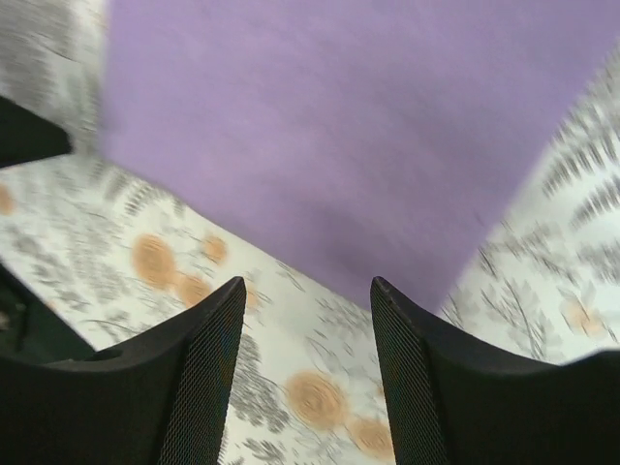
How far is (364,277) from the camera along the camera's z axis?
20.8 centimetres

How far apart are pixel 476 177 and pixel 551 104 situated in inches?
1.62

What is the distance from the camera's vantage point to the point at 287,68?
7.84 inches

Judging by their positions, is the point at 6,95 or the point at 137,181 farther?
the point at 6,95

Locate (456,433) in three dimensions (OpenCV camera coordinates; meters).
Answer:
(0.025, 0.033, 0.064)

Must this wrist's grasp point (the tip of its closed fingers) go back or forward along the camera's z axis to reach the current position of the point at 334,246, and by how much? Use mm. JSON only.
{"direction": "forward", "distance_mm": 62}

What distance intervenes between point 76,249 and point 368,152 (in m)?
0.250

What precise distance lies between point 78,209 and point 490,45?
293 millimetres

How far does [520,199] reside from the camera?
0.556ft

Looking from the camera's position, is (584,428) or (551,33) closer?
(584,428)

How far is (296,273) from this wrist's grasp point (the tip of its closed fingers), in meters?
0.076

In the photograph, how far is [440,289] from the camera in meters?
0.193

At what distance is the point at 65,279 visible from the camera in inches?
12.47

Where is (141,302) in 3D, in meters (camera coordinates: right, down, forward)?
(-0.127, 0.050, 0.285)

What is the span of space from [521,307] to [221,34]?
21.2 centimetres

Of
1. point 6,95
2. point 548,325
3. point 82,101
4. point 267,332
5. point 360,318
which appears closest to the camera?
point 548,325

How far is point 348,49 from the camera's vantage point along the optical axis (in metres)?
0.185

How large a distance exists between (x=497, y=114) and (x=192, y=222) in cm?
18.4

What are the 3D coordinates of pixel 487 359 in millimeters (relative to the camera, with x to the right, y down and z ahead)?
(34, 23, 72)

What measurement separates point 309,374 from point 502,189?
153mm

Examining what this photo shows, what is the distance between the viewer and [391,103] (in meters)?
0.182

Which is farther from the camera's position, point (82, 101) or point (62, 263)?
point (62, 263)

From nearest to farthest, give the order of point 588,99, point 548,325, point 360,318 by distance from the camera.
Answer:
point 588,99 < point 548,325 < point 360,318

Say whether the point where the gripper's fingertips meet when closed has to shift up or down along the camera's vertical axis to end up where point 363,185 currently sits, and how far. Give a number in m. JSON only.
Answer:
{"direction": "up", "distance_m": 0.046}

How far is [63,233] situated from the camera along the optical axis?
30.5 centimetres

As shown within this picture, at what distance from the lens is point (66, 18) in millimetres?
253

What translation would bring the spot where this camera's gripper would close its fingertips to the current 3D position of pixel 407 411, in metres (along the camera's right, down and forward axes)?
(0.026, 0.025, -0.054)
